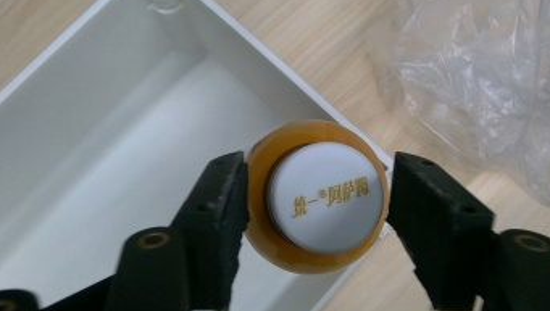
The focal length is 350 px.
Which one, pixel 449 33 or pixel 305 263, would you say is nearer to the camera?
pixel 305 263

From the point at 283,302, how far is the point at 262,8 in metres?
0.220

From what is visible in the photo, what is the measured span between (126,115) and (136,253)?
223 mm

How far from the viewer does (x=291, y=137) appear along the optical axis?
4.01 inches

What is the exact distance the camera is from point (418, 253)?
84 mm

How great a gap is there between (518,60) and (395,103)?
0.081 meters

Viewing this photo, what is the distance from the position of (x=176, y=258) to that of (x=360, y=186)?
0.041 meters

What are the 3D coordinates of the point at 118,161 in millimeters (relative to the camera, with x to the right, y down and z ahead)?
(-115, 5, 261)

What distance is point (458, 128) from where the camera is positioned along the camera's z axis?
233mm

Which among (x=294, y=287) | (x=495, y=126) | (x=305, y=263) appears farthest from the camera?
(x=294, y=287)

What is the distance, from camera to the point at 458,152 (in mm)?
248

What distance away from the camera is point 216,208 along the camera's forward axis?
0.074 meters

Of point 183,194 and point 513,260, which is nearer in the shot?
point 513,260

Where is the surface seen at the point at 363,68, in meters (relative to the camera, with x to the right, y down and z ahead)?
(0.068, -0.067, 0.267)

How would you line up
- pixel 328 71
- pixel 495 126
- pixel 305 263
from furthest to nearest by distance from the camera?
pixel 328 71
pixel 495 126
pixel 305 263

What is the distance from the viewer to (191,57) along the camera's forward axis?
10.45 inches

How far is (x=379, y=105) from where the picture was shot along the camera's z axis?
26.4cm

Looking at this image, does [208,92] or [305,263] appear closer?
[305,263]

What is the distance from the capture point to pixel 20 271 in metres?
0.255

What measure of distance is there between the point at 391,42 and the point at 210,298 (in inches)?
7.89

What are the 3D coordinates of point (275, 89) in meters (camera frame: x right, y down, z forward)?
(0.000, -0.041, 0.219)

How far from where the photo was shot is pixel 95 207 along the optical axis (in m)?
0.259

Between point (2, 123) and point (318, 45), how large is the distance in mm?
208
